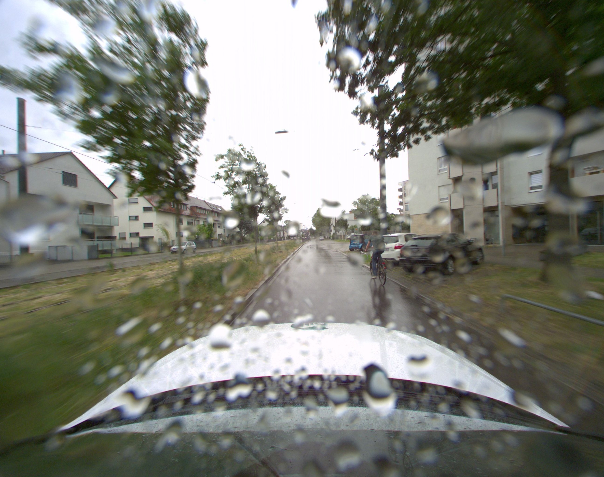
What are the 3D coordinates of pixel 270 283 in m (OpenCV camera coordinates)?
(-1.14, 1.47, 7.30)

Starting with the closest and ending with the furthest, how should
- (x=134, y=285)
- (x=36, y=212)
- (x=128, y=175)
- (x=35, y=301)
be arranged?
(x=128, y=175) → (x=35, y=301) → (x=134, y=285) → (x=36, y=212)

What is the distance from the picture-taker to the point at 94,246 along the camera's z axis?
68.0 ft

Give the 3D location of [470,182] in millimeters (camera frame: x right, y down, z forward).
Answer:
(13269, -4358, 18247)

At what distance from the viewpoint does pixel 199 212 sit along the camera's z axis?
51.0 m

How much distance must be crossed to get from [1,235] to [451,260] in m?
32.1

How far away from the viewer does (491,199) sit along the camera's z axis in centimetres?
1777

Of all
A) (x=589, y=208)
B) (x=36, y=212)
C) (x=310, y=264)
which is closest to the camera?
(x=310, y=264)

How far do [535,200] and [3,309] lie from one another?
27.2 metres

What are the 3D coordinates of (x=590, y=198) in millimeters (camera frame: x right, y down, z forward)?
(18302, -2457, 14548)

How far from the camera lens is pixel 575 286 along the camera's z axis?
4.39 metres

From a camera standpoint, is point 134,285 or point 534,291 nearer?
point 534,291

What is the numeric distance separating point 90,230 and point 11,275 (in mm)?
17651

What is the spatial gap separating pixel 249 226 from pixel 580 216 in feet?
201

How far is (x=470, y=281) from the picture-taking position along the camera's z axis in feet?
19.8

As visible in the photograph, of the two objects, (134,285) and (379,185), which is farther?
(379,185)

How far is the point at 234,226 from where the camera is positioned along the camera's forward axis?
211ft

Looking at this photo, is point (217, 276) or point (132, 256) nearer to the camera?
point (217, 276)

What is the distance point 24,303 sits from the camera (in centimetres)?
604

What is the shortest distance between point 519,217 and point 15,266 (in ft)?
125

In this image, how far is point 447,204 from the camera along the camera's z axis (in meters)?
20.5

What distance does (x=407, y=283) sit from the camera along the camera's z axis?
22.7 feet

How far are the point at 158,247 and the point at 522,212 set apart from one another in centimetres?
4084
